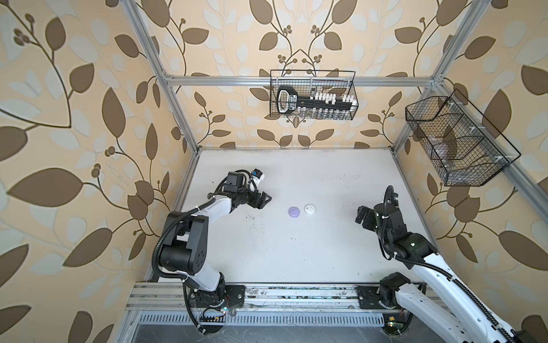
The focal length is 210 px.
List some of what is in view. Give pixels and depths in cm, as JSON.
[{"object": "aluminium frame back bar", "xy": [169, 80], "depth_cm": 93.2}, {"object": "black tool with white parts", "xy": [288, 100], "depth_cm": 84.7}]
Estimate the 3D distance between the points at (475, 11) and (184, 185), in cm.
140.1
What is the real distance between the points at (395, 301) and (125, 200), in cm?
94.9
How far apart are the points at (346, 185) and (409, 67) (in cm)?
58.5
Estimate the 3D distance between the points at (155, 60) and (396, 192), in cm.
104.7
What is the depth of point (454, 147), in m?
0.797
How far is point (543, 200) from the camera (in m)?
0.536
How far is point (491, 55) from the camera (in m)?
0.701
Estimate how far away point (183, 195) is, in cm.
106.6
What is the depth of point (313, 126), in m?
1.144
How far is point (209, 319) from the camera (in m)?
0.737
